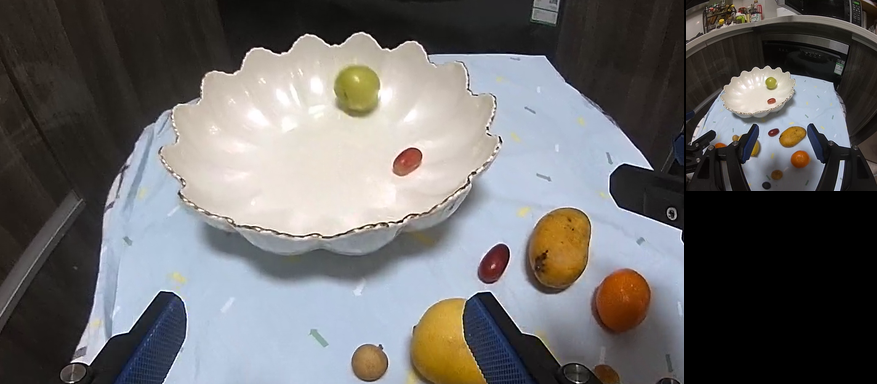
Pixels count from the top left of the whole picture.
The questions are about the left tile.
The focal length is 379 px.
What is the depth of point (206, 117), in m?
0.347
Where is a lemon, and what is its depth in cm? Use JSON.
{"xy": [443, 356], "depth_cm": 17.9}
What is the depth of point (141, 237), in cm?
30.1
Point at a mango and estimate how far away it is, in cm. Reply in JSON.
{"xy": [560, 246], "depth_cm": 22.3}
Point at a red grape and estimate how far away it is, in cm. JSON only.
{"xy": [407, 161], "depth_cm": 32.1}
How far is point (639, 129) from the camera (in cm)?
50.8
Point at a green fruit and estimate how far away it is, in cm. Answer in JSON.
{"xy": [357, 88], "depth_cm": 36.8}
